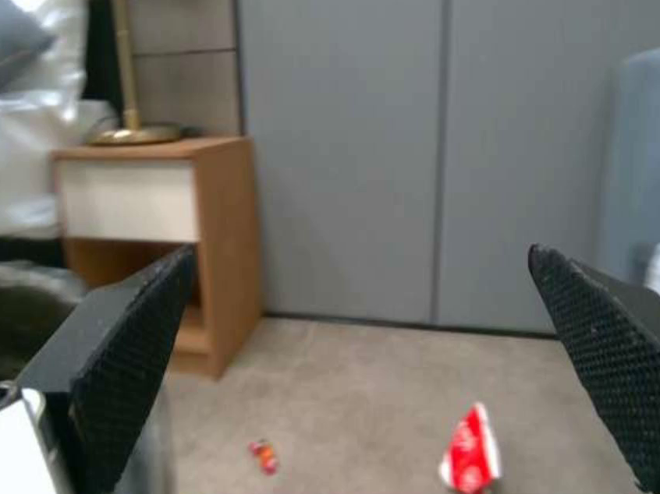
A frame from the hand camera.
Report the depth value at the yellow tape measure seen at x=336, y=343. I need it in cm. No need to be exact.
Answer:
I'd need a view that shows the yellow tape measure, and this one doesn't.
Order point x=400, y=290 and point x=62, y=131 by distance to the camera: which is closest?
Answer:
point x=62, y=131
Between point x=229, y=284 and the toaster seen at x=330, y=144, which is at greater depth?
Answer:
This image doesn't seem to have a toaster in it.
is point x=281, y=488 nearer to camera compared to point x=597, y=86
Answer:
yes
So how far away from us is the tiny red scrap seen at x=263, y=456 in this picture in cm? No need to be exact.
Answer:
77 centimeters
